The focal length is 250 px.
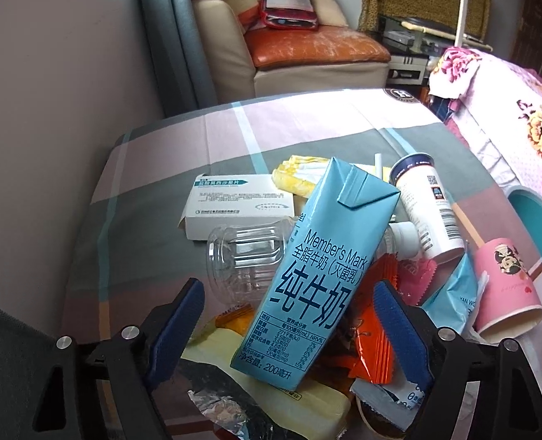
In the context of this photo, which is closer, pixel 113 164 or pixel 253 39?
pixel 113 164

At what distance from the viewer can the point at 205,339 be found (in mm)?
151

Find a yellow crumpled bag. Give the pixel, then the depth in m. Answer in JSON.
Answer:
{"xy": [294, 406], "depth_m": 0.107}

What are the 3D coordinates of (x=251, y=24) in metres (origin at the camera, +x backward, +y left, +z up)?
(-0.963, 0.111, 0.951)

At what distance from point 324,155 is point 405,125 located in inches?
6.68

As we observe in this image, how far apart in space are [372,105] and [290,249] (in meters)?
0.387

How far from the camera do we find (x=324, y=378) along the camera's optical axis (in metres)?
0.142

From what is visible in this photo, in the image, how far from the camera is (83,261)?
9.75 inches

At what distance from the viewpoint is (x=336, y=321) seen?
0.112 m

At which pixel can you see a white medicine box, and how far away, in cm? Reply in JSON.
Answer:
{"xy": [239, 207], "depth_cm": 24.5}

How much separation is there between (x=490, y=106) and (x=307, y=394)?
78.3 centimetres

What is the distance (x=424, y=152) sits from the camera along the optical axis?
0.311m

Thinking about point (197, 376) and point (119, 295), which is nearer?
point (197, 376)

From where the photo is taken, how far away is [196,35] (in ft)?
2.127

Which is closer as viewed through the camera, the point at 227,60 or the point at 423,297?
the point at 423,297

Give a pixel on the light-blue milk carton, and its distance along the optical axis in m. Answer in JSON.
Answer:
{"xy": [319, 275], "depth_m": 0.112}

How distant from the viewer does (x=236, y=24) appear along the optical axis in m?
0.696

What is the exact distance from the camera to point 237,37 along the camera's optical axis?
734 millimetres

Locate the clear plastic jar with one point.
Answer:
[245,260]

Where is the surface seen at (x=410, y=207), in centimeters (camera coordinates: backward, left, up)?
(-22.5, -13.9, 1.3)

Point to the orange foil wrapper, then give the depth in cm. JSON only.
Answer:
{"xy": [370, 336], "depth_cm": 10.9}
